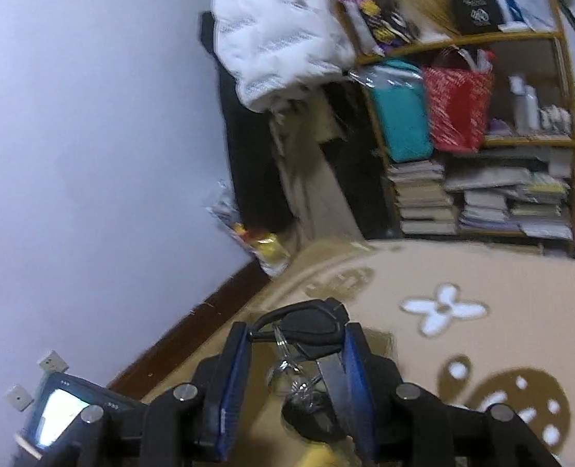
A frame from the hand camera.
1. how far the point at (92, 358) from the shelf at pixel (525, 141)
162.4 cm
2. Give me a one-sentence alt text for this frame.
A wrist-camera view of a gripper holding something dark in a room with cluttered shelves and a white quilted item hanging up.
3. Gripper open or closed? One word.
Closed
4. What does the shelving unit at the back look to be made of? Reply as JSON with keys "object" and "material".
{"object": "shelving unit", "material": "wood"}
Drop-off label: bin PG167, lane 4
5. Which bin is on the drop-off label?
The drop-off label says bin PG167.
